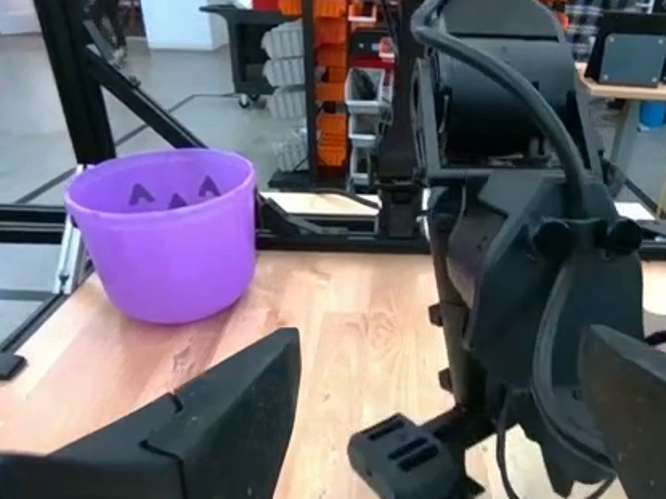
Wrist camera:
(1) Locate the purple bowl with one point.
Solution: (164, 231)
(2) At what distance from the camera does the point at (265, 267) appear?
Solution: ~24.9 in
